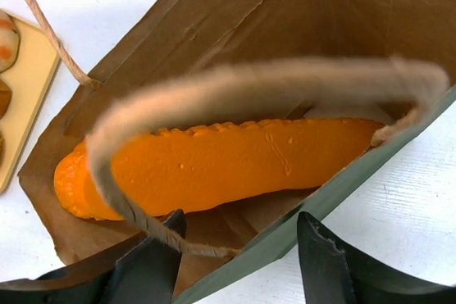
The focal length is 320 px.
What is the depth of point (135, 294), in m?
0.09
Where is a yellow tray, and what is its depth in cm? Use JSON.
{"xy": [28, 78], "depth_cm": 55.9}
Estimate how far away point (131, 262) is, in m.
0.09
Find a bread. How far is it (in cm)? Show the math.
Pixel: (4, 31)
Opposite edges: (5, 12), (5, 70)
Apparent size = 70 - 12 = 58 px
Actual size: about 9.8 cm
Depth = focal length * actual size / apparent size = 320 * 9.8 / 58 = 54.1 cm
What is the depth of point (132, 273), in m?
0.09
